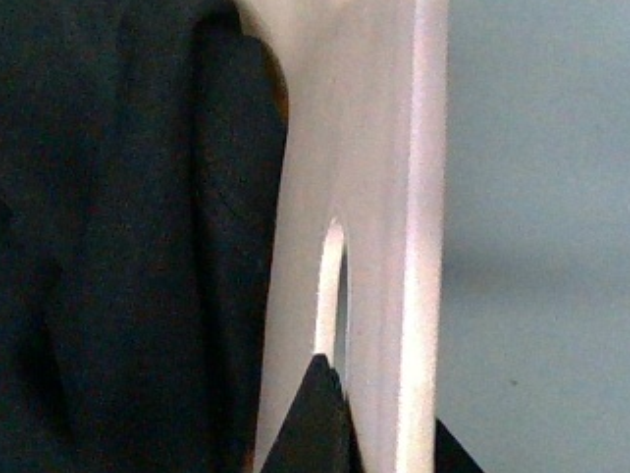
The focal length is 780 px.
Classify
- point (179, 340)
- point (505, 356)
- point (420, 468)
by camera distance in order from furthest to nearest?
1. point (505, 356)
2. point (179, 340)
3. point (420, 468)

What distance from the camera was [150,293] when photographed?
0.615ft

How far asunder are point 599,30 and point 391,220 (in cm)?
28.4

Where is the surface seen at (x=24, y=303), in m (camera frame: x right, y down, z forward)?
(-0.079, 0.018, 0.209)

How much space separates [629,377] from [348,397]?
26.1cm

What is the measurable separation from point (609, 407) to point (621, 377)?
0.013 metres

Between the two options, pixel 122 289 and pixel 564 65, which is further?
pixel 564 65

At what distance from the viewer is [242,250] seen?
0.193 m

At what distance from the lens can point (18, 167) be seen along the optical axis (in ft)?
0.665

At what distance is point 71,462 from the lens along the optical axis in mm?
194

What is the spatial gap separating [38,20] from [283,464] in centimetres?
16.2

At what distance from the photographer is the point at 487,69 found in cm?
32.0

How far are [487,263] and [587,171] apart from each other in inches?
2.23

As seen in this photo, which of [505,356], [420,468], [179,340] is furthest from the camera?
[505,356]

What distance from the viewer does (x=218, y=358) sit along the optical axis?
19.2 centimetres

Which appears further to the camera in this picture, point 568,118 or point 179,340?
point 568,118

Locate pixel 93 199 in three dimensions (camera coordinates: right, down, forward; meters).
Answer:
(-0.058, -0.010, 0.200)

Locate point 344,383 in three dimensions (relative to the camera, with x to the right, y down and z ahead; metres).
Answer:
(0.003, 0.017, 0.092)

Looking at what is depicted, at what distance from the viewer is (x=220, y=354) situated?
0.630 feet

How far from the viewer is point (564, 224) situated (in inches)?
12.65

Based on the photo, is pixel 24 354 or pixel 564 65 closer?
pixel 24 354

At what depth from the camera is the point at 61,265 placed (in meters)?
0.206

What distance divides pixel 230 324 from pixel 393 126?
0.396ft
